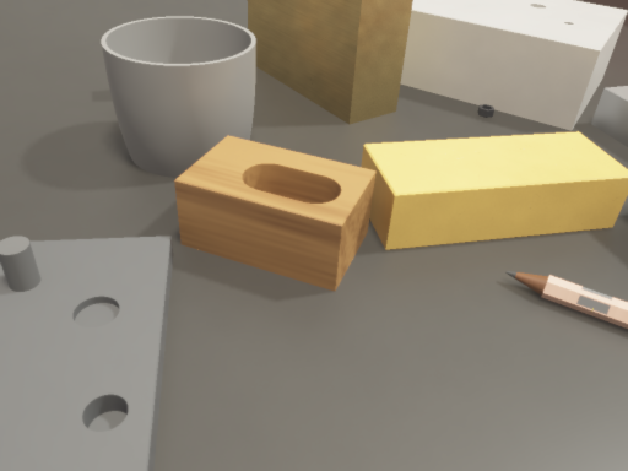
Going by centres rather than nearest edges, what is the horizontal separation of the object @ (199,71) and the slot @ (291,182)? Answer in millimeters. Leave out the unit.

106

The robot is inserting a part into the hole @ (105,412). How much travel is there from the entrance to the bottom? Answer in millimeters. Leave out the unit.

8

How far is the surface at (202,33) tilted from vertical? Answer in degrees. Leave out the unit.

0

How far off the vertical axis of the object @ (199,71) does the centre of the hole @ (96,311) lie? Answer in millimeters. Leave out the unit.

145

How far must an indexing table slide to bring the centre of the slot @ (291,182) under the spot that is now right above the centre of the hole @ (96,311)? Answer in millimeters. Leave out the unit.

88

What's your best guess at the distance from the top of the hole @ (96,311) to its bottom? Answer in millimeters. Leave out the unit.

3

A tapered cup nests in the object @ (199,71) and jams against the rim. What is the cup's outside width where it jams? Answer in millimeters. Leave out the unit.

72

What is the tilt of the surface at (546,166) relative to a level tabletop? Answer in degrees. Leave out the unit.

0

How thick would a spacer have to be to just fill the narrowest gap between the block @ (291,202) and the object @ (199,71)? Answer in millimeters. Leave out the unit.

18

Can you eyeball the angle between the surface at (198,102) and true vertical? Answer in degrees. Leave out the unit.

2

